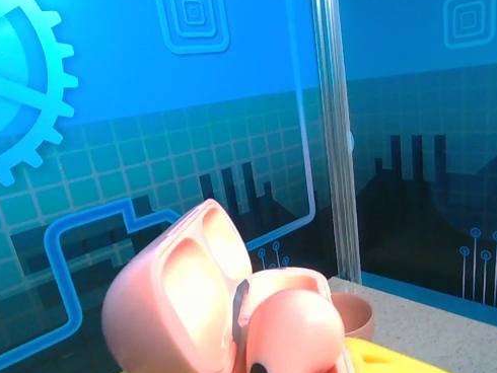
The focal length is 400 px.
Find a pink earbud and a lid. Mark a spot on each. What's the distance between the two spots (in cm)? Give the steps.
Pink earbud: pixel (295, 330), depth: about 6.2 cm
Lid: pixel (198, 277), depth: about 7.0 cm
Difference in the image plane: about 1.9 cm
Depth difference = 7.0 - 6.2 = 0.8 cm
Total distance = sqrt(difference in the image plane^2 + depth difference^2) = sqrt(1.9^2 + 0.8^2) = 2.1 cm
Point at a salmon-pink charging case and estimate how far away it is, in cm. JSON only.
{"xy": [168, 320], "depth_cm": 5.1}
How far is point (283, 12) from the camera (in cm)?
69.8
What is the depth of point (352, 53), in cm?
74.3
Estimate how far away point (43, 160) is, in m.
0.470
